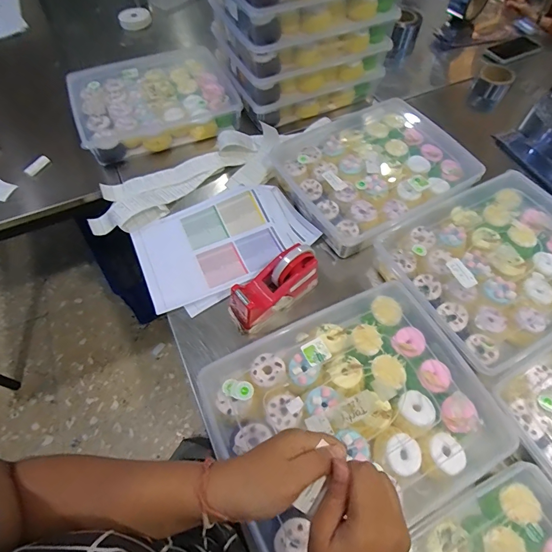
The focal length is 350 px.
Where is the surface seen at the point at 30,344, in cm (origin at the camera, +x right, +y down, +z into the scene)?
(-92.4, 25.7, 133.5)

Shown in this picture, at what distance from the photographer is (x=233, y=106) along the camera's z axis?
825mm

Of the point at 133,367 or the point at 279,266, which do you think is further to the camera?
the point at 133,367

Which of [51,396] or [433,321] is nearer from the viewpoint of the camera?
[433,321]

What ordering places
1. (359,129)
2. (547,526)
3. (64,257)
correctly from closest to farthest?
(547,526) < (359,129) < (64,257)

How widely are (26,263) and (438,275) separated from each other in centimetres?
160.7

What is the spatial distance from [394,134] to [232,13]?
0.428 meters

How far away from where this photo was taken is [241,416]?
0.497m

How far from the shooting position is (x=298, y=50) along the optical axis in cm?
76.9

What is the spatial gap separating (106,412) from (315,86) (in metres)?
1.225

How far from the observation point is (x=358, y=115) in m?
0.825

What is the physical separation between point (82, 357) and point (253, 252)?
999mm

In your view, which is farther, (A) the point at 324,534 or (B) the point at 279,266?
(B) the point at 279,266

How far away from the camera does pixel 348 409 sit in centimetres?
48.5

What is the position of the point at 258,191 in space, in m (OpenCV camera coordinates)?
(-0.038, -0.181, 0.758)

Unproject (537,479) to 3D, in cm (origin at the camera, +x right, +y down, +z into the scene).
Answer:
(34.1, 26.5, 46.3)

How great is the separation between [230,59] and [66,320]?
3.726 feet

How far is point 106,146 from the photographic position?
30.32 inches

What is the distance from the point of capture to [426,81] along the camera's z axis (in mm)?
1132

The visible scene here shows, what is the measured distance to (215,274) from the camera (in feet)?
2.157

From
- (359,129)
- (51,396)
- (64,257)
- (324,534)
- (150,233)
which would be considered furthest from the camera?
(64,257)

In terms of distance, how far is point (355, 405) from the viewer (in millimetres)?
489

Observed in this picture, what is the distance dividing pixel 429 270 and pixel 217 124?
592mm
